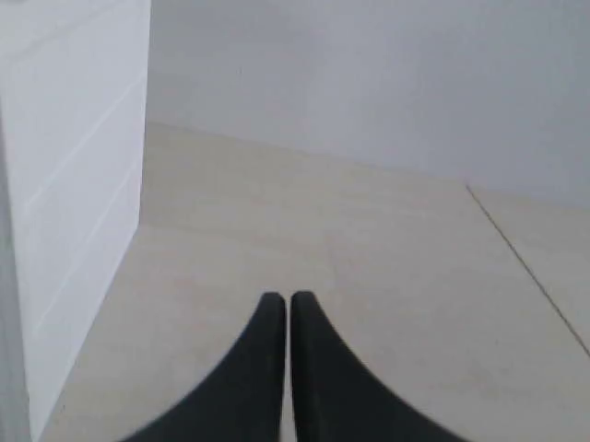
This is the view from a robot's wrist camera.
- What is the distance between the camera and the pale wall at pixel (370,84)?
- 0.645 m
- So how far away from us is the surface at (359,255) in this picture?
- 0.503 m
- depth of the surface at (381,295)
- 0.450 m
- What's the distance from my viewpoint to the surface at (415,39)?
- 0.614 m
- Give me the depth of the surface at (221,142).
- 0.677 m
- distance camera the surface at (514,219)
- 0.671 m
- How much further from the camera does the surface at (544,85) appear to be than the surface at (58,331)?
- 0.381 m
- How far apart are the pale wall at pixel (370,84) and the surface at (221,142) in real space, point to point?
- 0.231 m
